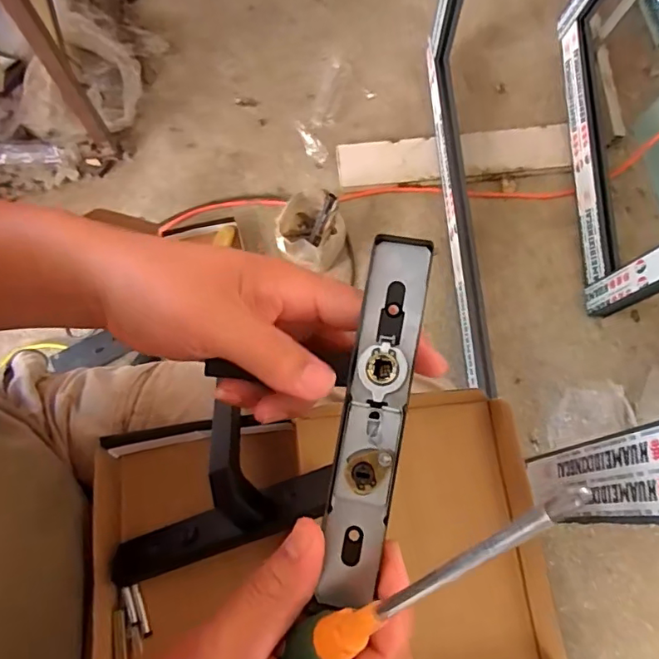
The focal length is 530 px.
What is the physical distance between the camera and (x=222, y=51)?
1.19 metres

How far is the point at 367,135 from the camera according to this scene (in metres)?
1.18

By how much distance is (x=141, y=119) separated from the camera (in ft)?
3.74

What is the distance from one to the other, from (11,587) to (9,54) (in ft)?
3.91

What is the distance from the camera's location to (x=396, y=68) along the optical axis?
1178mm

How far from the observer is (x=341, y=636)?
20.3 centimetres

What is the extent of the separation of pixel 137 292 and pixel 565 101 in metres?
1.16

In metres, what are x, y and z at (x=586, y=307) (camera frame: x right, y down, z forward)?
(0.479, -0.040, 0.973)

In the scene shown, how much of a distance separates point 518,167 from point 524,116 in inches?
6.03

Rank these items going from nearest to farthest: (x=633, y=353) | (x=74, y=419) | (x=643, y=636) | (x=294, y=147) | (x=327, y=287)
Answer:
(x=327, y=287) → (x=74, y=419) → (x=643, y=636) → (x=633, y=353) → (x=294, y=147)

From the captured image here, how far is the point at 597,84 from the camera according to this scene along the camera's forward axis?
1101 millimetres

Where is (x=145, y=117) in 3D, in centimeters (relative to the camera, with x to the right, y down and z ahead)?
(-38.5, -44.3, 113.9)

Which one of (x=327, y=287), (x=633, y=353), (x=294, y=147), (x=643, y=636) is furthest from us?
(x=294, y=147)

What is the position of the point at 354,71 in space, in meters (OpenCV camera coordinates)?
(0.055, -0.563, 1.175)

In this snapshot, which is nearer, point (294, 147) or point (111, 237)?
point (111, 237)

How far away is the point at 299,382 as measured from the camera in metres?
0.25

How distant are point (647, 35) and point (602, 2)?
0.894 ft

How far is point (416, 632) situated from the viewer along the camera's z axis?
34.2 centimetres

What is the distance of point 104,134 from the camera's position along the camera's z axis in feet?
3.54

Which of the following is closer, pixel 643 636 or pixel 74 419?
pixel 74 419

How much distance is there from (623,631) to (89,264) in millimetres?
935

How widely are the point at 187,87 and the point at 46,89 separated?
0.29 metres

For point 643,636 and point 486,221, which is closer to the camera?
point 643,636
